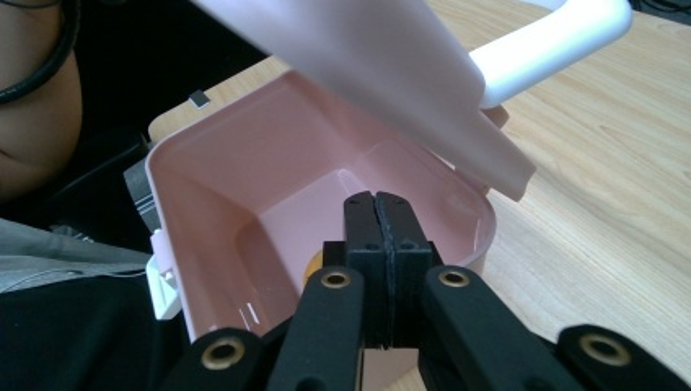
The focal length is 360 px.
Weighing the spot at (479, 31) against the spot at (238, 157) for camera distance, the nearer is the spot at (238, 157).
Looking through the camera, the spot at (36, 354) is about 24 centimeters away.
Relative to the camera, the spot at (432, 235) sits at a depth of 31 centimeters.
